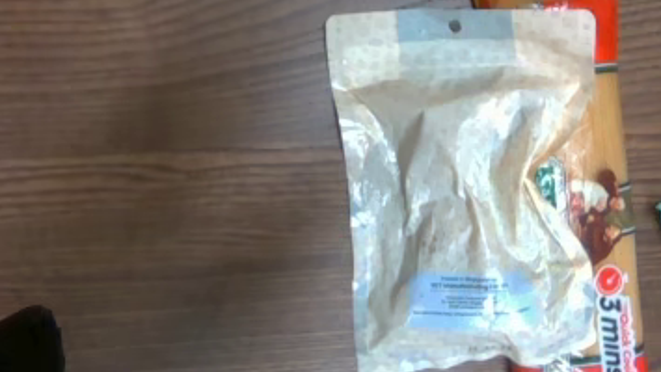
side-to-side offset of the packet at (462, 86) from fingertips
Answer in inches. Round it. From here, 2 in to the right.
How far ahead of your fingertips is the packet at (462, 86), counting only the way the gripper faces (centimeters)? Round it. Approximately 26 cm.
